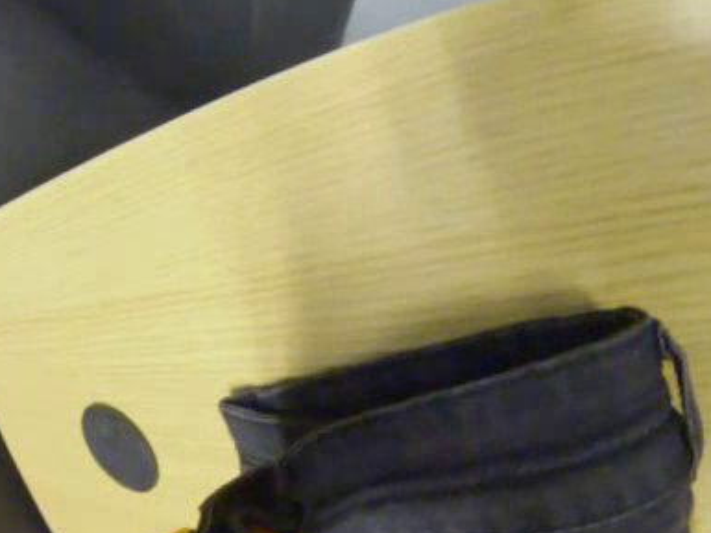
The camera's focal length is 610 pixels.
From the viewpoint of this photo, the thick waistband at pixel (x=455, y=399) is 152 mm away.
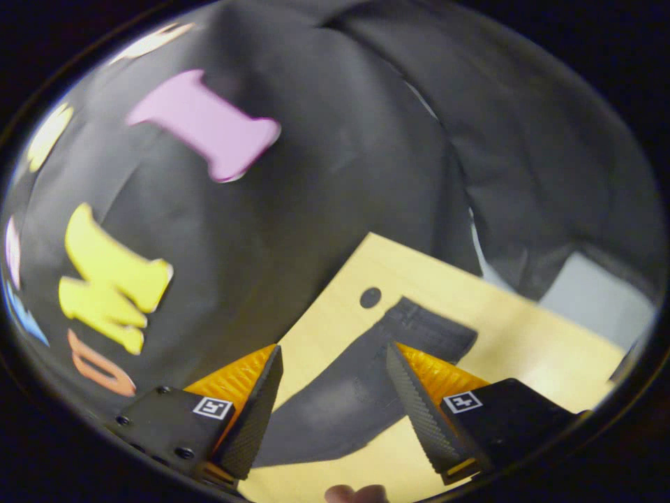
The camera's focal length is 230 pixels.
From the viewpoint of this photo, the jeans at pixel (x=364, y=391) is 321 mm away.
